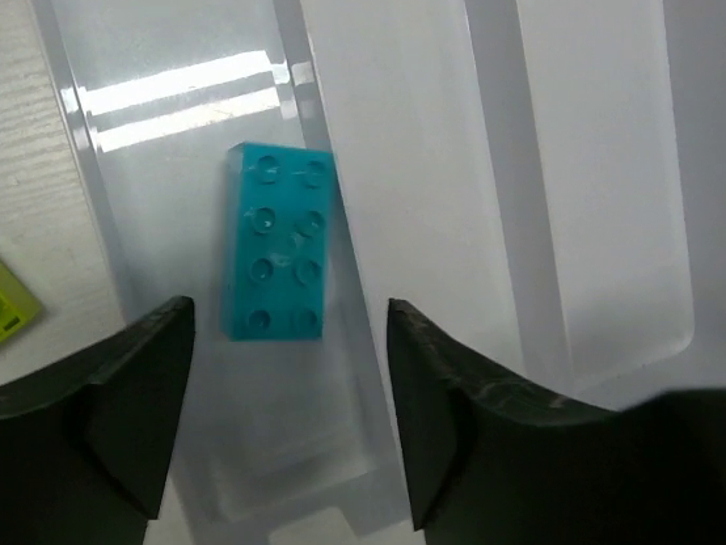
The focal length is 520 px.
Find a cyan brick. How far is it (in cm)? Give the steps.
Location: (279, 244)
Edge pixels: (270, 339), (285, 147)
Span in the image = √((285 - 270)² + (339 - 147)²) = 193 px
Physical span ≈ 6.5 cm
Distance from the camera = focal length × physical span / span in the image = 520 × 6.5 / 193 = 17.5 cm
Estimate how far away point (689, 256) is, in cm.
25.5
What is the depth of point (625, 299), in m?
0.250
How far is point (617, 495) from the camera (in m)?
0.044
